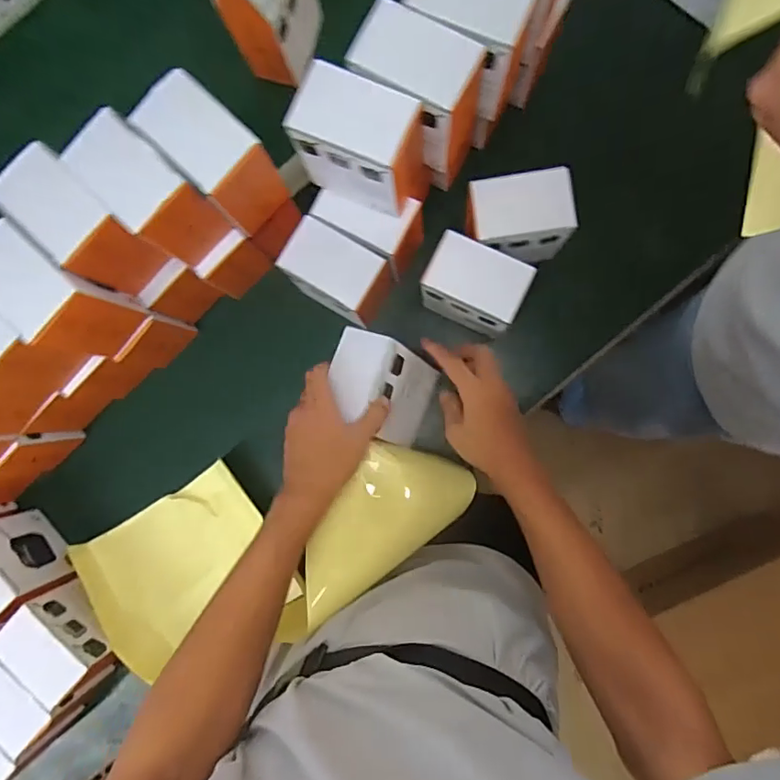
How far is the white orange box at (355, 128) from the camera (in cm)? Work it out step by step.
Endpoints: (284, 117), (428, 176)
True span ~ 14.5 cm
Span in pixels = sqrt((428 - 284)**2 + (176 - 117)**2) = 156 px
Focal length ~ 520 px
Depth = focal length * true span / span in pixels = 520 * 14.5 / 156 = 48.3 cm
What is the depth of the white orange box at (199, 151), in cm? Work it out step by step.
Endpoints: (150, 89), (277, 210)
True span ~ 16.3 cm
Span in pixels = sqrt((277 - 150)**2 + (210 - 89)**2) = 175 px
Depth = focal length * true span / span in pixels = 520 * 16.3 / 175 = 48.4 cm
